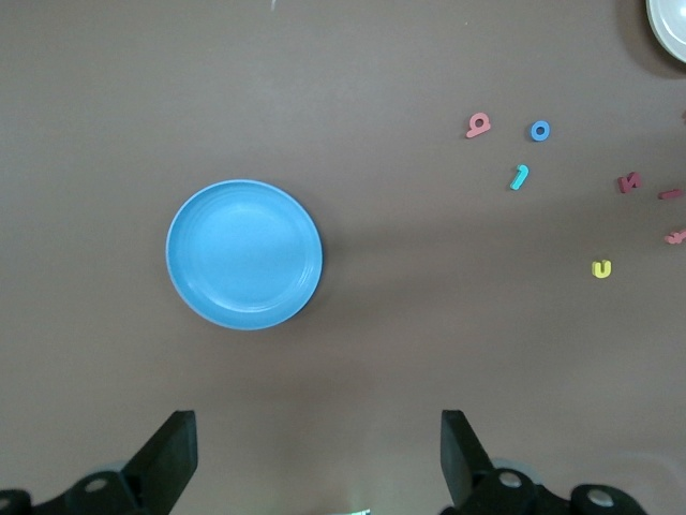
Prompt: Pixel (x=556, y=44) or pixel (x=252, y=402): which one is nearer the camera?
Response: pixel (x=556, y=44)

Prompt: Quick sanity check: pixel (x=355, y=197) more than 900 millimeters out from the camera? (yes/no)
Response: No

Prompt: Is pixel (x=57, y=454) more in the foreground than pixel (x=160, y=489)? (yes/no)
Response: No

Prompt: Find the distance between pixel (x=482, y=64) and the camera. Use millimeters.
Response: 512

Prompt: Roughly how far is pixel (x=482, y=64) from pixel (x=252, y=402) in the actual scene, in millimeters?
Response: 554

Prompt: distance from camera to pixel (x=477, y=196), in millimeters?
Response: 553

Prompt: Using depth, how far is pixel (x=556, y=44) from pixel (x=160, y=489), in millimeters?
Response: 604

